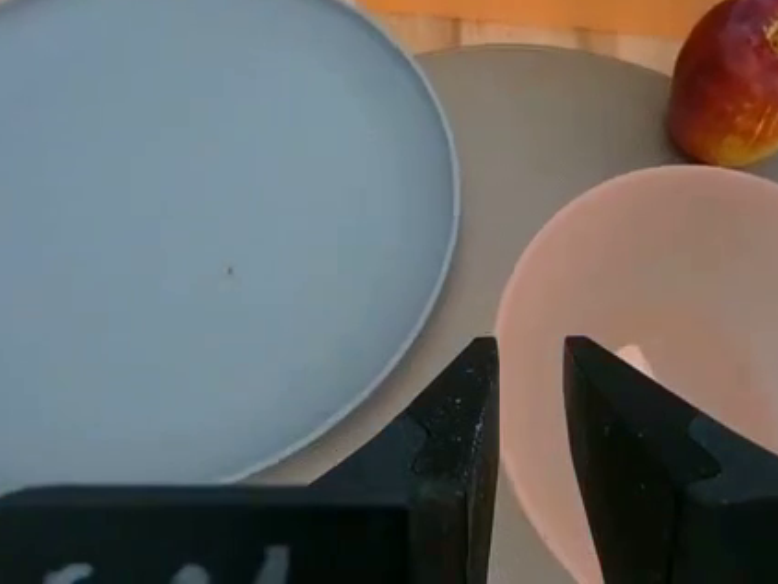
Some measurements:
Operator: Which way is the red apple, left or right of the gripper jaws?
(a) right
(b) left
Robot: (a) right
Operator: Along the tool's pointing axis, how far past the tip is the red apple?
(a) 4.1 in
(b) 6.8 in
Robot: (b) 6.8 in
